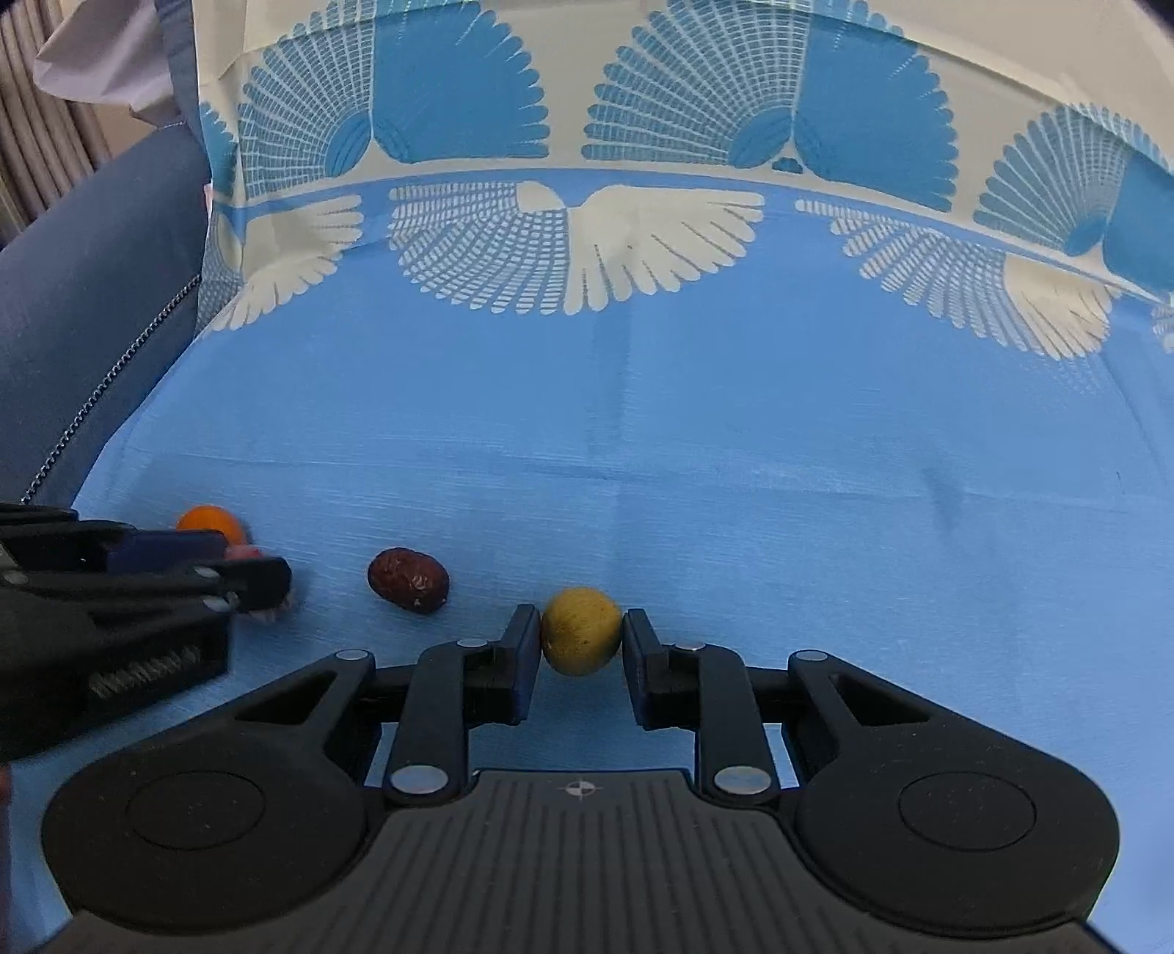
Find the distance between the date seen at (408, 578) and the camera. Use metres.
0.190 m
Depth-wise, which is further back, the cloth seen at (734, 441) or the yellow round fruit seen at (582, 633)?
the cloth
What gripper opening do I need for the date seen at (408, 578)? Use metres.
0.021 m
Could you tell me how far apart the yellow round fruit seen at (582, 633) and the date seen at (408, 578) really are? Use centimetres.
8.4 cm
